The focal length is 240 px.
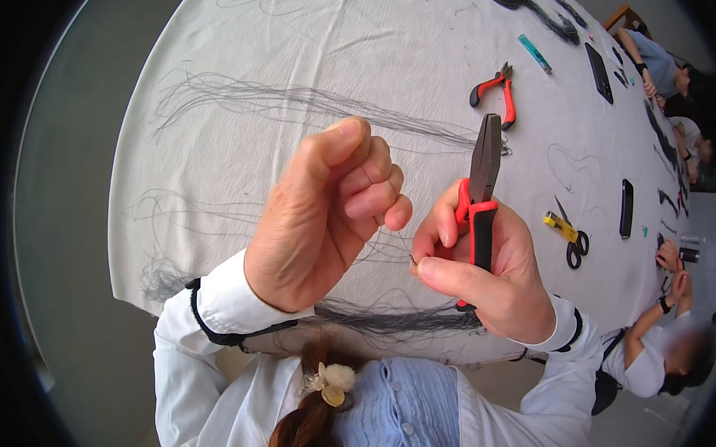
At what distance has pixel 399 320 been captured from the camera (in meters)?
0.27

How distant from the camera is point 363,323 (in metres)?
0.27

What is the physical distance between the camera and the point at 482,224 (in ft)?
0.35

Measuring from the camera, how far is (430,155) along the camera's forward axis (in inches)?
10.39

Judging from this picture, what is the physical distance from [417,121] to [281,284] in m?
0.23

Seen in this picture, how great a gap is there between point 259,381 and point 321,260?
0.17 meters

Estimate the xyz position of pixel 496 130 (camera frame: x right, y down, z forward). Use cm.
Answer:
(5.5, -3.8, 8.1)

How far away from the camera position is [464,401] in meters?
0.17

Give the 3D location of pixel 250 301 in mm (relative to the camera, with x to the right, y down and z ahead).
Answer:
(-61, 44, 123)

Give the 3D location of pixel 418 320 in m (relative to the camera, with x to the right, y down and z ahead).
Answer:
(0.072, 0.118, 0.274)

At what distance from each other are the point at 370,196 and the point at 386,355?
239 millimetres

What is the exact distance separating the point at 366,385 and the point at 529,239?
0.629 feet

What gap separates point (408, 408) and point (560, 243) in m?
0.33

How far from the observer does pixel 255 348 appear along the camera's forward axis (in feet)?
0.89

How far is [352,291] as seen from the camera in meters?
0.27

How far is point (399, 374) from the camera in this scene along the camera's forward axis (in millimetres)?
208

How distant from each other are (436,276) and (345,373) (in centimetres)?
12.9

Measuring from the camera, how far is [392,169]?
129 mm
